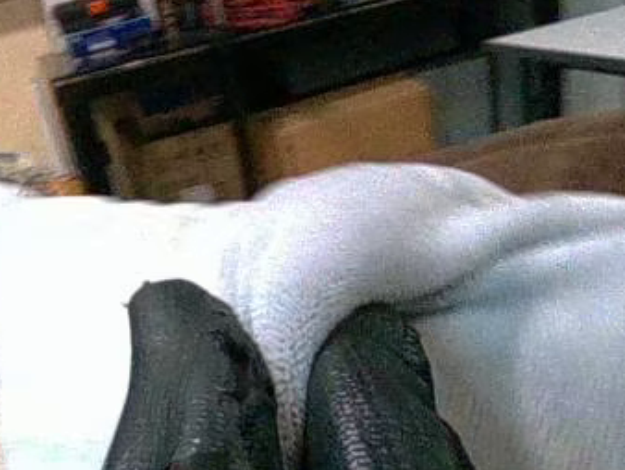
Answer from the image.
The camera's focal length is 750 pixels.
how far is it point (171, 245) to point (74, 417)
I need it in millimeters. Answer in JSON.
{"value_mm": 29}
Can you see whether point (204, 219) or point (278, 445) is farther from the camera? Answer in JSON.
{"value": "point (204, 219)"}
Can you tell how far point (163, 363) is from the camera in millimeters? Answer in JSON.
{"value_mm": 71}
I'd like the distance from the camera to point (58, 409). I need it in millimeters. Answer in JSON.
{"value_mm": 109}
